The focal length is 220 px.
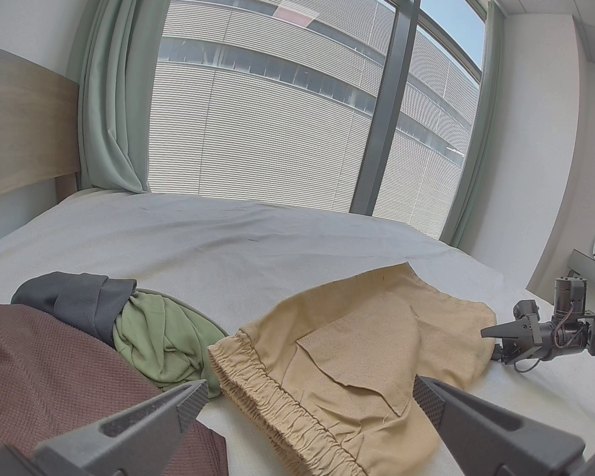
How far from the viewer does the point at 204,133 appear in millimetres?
1012

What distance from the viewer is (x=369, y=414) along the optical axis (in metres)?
0.118

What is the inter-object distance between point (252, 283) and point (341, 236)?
47.7 centimetres

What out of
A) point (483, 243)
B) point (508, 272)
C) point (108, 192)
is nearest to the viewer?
point (108, 192)

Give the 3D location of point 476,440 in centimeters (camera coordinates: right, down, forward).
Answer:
(5.3, 5.7, 3.5)

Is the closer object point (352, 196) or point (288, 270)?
point (288, 270)

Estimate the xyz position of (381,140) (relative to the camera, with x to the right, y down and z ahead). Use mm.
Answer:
(535, -650, 1351)

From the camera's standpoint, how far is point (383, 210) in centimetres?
154.9

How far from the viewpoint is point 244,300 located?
0.981ft

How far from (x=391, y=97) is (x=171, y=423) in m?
1.680

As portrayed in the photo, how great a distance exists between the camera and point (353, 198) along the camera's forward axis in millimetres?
1536

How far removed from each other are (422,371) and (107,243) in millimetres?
557

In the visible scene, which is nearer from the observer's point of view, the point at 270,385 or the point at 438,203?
the point at 270,385

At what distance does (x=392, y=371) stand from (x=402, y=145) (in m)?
1.626

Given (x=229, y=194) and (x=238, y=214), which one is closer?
(x=238, y=214)

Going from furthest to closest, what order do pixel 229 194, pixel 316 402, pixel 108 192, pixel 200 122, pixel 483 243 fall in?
1. pixel 483 243
2. pixel 229 194
3. pixel 200 122
4. pixel 108 192
5. pixel 316 402

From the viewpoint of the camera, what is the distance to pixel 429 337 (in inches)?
10.33

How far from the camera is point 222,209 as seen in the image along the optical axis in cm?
81.0

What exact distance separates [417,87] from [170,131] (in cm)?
161.3

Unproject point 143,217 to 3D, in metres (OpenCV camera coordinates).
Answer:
(-0.424, -0.067, 0.543)

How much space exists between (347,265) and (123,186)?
0.943 m

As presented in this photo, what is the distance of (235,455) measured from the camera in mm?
110

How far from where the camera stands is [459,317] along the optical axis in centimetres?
32.8
